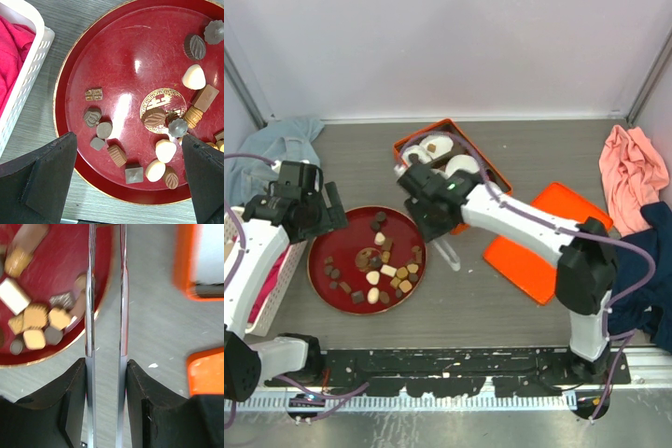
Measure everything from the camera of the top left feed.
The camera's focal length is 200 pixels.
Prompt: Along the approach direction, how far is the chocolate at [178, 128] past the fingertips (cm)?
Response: That'd be 8.5 centimetres.

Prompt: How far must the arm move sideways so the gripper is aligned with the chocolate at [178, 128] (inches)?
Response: For the chocolate at [178, 128]: 2.7 inches to the right.

